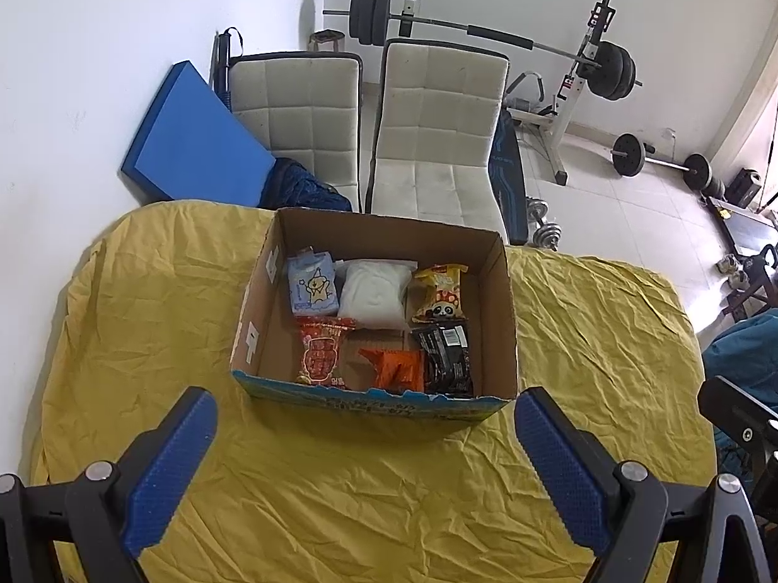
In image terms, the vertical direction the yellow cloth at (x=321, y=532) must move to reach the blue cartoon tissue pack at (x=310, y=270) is up.
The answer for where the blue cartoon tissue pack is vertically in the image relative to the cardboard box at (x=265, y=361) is up.
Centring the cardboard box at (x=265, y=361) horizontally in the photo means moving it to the right.
